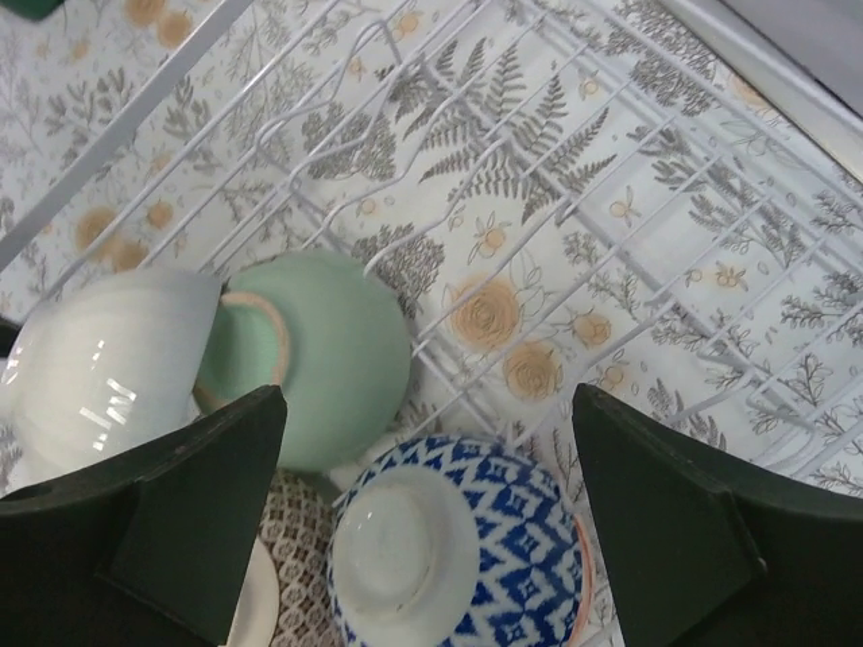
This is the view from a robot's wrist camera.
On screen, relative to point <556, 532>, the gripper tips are higher.
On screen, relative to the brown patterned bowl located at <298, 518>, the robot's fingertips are higher.
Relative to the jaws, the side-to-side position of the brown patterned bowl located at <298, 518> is 5.9 cm to the left.
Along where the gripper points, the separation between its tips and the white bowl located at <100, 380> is 3.4 cm.
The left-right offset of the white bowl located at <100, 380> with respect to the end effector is 12.7 cm to the left.
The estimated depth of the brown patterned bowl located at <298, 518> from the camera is 23.9 cm.
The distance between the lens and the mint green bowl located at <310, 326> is 23.2 cm.
